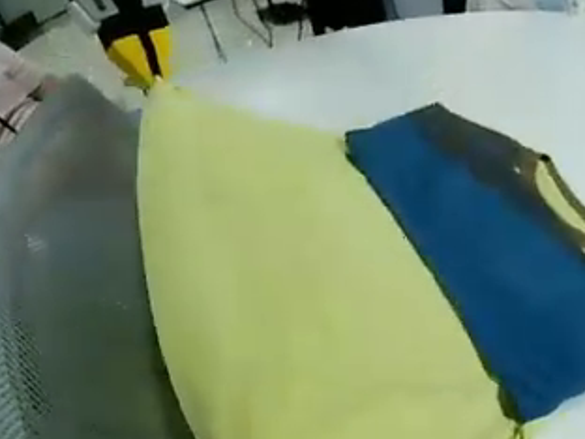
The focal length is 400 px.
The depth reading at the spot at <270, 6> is 3.153m.
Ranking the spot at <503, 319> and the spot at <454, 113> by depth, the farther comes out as the spot at <454, 113>.
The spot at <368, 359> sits 0.237m from the camera.
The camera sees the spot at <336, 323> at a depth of 0.256m.
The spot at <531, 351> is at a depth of 0.231m.
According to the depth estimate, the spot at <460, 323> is 0.259m from the camera.
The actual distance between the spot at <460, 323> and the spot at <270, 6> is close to 3.501m.
